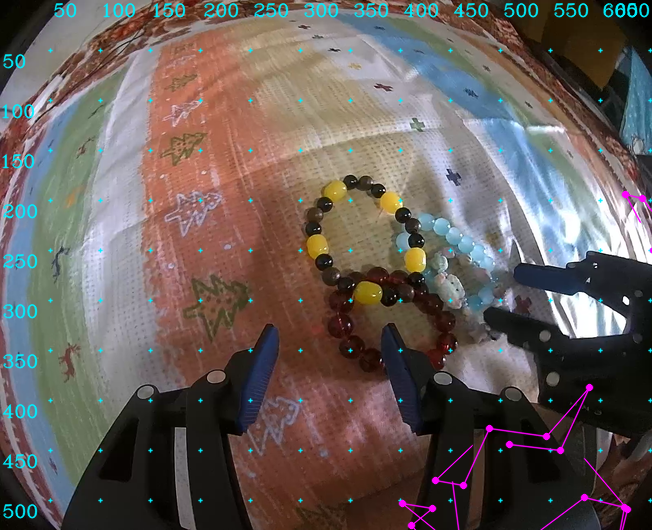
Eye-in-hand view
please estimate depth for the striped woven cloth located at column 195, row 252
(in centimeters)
13.8 cm
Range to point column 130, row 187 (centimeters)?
14.7 cm
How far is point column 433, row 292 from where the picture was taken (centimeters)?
14.0 cm
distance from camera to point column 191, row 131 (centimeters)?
16.8 cm
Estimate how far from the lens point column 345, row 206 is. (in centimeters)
15.5 cm
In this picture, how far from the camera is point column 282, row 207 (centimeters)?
15.2 cm
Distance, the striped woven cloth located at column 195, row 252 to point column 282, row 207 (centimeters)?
6.1 cm
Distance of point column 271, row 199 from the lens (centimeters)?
15.3 cm
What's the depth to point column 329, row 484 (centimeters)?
10.1 cm
